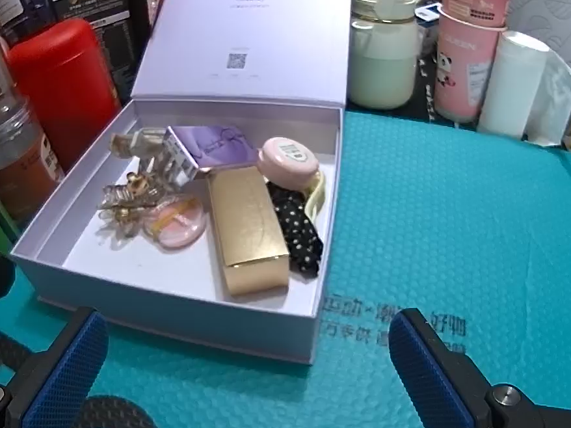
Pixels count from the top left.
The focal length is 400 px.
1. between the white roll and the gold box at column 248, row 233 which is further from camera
The white roll.
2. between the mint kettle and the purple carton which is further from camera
The mint kettle.
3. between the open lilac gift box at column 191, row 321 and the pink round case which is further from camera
The pink round case.
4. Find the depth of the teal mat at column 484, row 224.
311 mm.
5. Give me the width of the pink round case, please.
52 mm.
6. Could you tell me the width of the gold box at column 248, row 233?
46 mm.
